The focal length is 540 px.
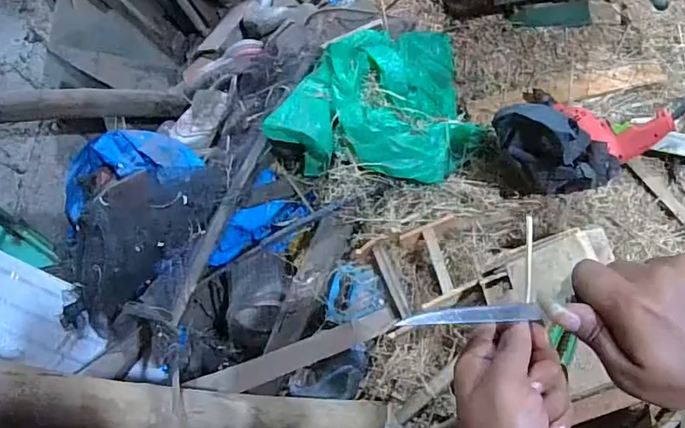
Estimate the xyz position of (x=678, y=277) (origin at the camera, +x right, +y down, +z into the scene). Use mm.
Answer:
(193, 34, 268)

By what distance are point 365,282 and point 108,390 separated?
487 mm

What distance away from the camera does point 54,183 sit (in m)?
1.16

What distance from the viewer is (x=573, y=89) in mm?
943

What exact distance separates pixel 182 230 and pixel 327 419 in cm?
38.8

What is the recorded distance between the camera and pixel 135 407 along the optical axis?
570mm

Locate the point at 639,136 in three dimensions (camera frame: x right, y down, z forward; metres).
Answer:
(0.496, -0.144, 0.812)

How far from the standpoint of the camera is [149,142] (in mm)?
1091

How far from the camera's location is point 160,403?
0.61 m

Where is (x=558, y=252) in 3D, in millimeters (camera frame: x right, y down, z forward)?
(278, 48, 656)

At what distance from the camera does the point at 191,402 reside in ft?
2.09

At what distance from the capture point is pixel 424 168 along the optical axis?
917mm

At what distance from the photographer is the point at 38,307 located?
878 mm

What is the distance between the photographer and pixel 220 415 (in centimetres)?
64.9

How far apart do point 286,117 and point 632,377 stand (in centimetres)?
74.7
